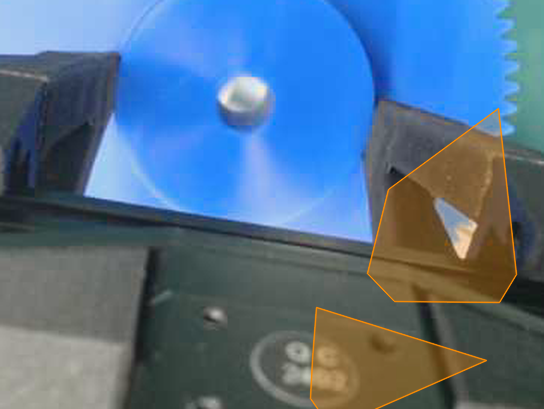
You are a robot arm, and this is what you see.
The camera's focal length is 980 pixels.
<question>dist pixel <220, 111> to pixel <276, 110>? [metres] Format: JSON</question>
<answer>{"answer_m": 0.010}</answer>
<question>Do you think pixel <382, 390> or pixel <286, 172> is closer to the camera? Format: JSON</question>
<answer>{"answer": "pixel <382, 390>"}</answer>
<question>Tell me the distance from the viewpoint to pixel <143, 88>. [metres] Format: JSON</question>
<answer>{"answer_m": 0.178}</answer>
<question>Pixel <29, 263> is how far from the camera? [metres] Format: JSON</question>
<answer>{"answer_m": 0.098}</answer>
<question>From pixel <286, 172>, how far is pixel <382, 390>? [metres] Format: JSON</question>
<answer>{"answer_m": 0.100}</answer>
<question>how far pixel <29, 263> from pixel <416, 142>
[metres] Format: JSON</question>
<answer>{"answer_m": 0.086}</answer>
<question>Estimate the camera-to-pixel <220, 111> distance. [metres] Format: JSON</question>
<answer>{"answer_m": 0.180}</answer>
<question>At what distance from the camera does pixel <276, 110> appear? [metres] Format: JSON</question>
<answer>{"answer_m": 0.181}</answer>
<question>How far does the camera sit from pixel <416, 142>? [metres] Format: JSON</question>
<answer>{"answer_m": 0.166}</answer>
